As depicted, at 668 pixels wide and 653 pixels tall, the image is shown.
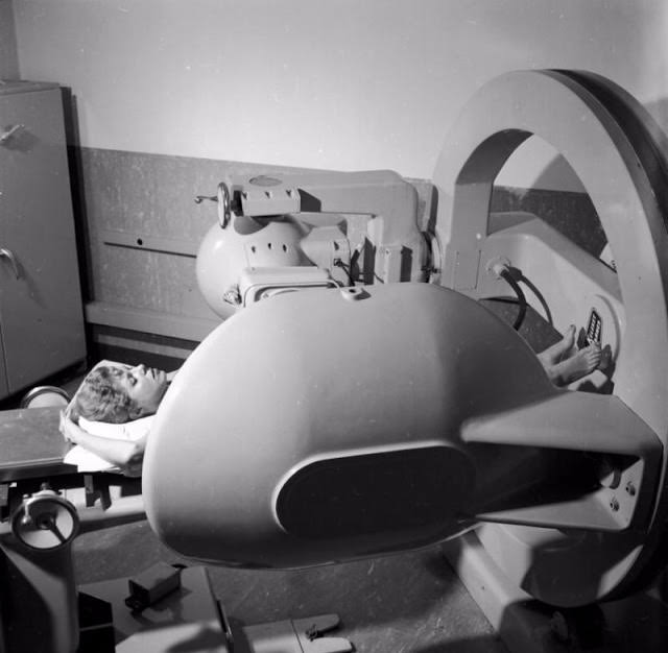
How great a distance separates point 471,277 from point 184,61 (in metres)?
1.75

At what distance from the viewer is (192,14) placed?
10.8 ft

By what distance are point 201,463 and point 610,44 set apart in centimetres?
201

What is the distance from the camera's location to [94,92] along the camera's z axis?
140 inches

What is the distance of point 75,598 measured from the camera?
1.79 m

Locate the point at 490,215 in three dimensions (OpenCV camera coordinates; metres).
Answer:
(0.44, -0.32, 2.34)

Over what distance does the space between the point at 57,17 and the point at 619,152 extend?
112 inches

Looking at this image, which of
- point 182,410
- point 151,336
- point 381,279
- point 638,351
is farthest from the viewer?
point 151,336

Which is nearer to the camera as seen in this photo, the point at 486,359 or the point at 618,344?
the point at 486,359

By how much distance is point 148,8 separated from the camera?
11.0 feet

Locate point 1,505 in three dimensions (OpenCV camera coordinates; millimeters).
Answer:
(-719, 387, 1773)

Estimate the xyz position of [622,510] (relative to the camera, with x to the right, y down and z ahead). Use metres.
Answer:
(0.52, 0.33, 1.46)

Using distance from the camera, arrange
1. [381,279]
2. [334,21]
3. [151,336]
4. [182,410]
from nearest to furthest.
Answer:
[182,410] → [381,279] → [334,21] → [151,336]

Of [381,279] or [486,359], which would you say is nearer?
[486,359]

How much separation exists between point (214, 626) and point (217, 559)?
0.73 meters

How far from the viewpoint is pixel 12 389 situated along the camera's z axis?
3.46 meters

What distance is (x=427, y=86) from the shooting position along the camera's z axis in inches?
118

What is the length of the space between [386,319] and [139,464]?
689 millimetres

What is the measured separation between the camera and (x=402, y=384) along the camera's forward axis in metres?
1.25

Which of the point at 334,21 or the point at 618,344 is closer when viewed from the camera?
the point at 618,344

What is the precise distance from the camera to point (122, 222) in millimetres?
3725

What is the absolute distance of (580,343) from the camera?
1896 millimetres

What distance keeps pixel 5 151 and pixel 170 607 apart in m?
2.02
